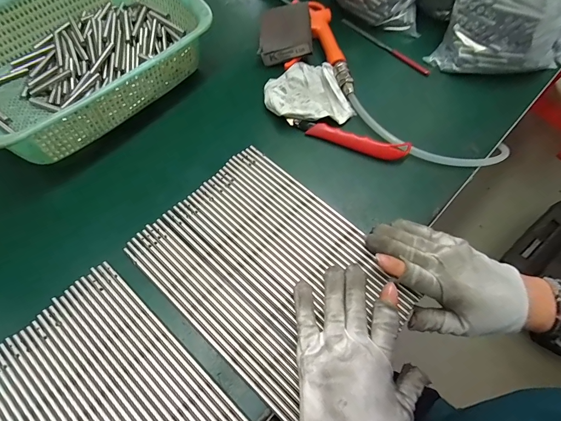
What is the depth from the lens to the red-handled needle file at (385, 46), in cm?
46.0
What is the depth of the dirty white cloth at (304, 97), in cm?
40.7
